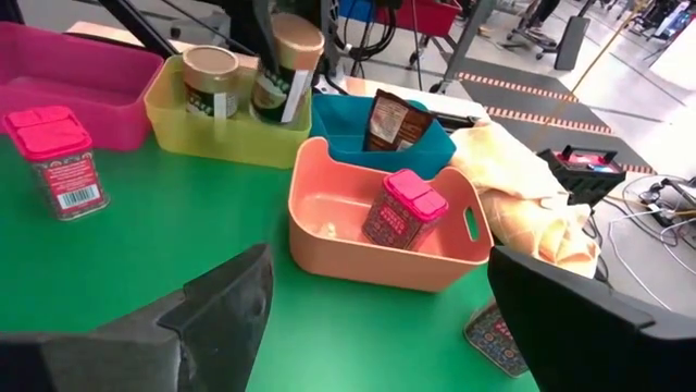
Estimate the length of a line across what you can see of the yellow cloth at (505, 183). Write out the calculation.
Physical size ≈ 27.6 cm
Endpoints: (455, 132), (593, 273)
Size in the image = √((593 - 455)² + (273 - 132)²) = 197 px
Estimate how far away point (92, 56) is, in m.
0.435
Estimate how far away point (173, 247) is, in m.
0.341
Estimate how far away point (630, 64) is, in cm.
504.2
